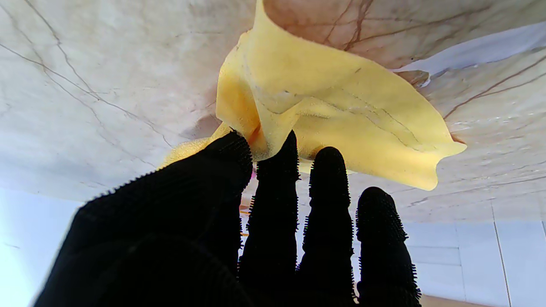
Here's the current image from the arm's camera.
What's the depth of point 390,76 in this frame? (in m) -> 0.090 metres.
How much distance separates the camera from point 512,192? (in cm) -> 20.9 centimetres.
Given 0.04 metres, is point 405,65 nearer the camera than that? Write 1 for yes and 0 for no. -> 0
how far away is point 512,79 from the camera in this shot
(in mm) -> 88 millimetres.
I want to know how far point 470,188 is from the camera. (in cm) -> 21.1 centimetres.
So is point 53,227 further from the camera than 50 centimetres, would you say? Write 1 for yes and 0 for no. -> 1
